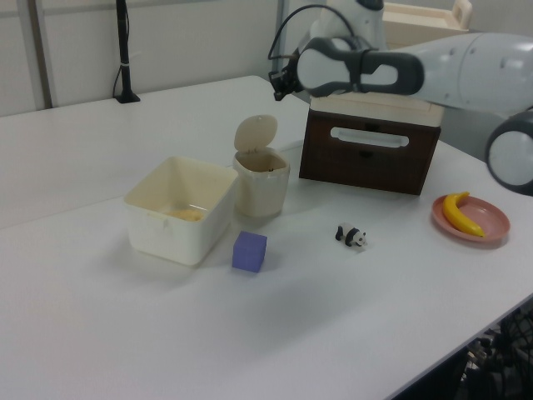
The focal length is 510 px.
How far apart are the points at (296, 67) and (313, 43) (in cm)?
18.3
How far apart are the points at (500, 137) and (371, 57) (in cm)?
24.5
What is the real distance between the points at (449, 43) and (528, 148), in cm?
21.6
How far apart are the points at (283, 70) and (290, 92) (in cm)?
7.9
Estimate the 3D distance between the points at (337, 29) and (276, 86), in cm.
22.8
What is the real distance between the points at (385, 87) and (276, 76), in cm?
36.4
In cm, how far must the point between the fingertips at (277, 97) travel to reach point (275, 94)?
1.6
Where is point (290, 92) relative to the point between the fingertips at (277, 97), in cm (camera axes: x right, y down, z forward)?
2.8, -0.4, -3.8
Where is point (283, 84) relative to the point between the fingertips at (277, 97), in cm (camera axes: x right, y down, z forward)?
1.2, -1.9, -4.5
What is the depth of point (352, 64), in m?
0.808
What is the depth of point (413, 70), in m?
0.737
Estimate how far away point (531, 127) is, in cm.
59.6
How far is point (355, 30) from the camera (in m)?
0.909
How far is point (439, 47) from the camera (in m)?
0.731
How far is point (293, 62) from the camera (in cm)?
105.4
